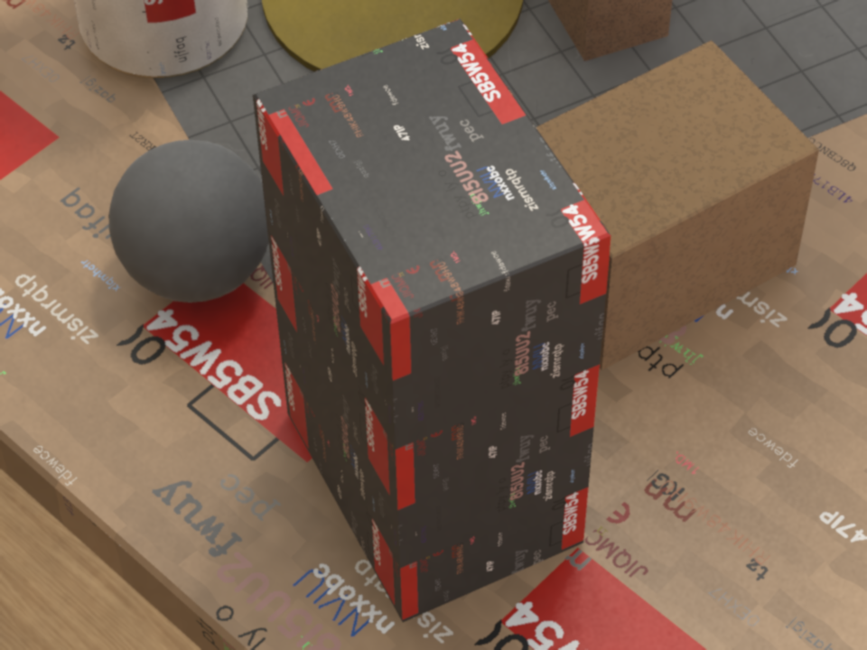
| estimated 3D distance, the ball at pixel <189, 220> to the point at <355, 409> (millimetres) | 122 |
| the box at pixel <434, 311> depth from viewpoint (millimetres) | 590 |
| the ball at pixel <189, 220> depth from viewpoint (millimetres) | 750 |
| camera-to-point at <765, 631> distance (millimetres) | 713 |
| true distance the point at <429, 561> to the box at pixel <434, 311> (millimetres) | 128 |
